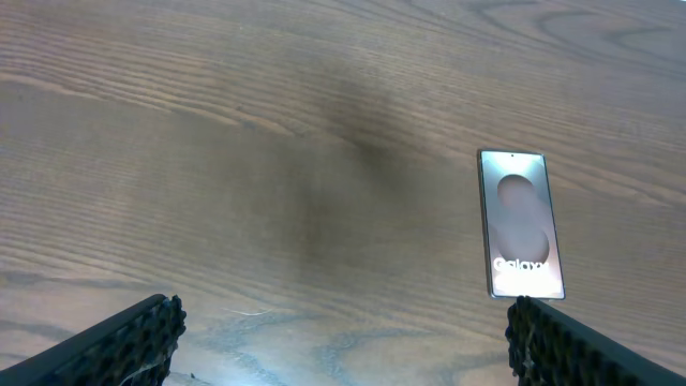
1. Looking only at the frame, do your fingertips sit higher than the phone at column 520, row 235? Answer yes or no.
no
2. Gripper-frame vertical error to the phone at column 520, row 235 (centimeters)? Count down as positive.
13.3
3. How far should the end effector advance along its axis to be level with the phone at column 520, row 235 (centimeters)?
24.7
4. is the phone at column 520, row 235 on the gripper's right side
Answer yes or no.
yes
